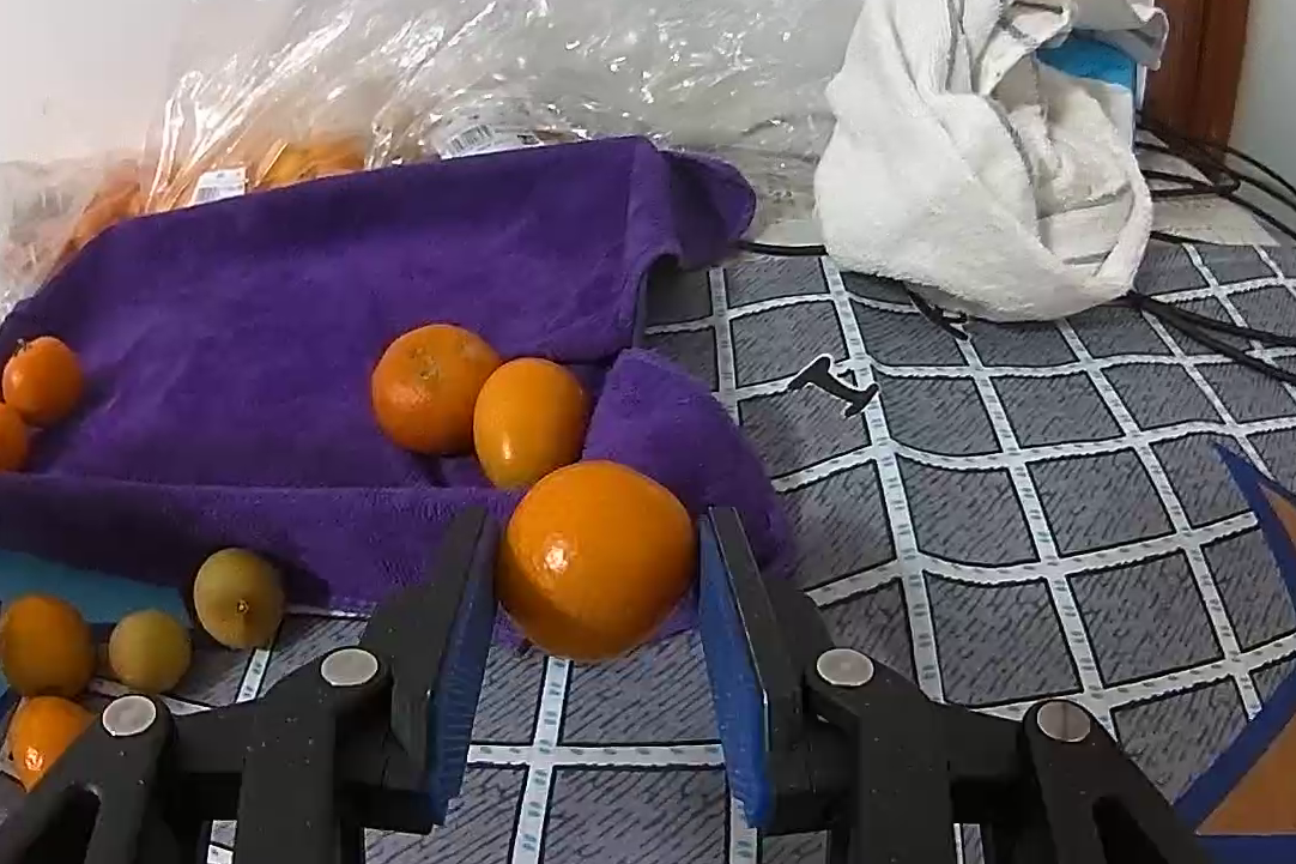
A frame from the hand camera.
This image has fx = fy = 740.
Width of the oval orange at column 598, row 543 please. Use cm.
2.8 centimetres.
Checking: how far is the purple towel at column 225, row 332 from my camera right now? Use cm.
31.1 centimetres.
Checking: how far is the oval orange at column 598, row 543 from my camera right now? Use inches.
4.1 inches.
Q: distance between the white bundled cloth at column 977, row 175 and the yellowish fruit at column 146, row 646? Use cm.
28.2 centimetres.
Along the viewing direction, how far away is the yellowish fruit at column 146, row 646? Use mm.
161 millimetres.
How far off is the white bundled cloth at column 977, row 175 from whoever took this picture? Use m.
0.209 metres.
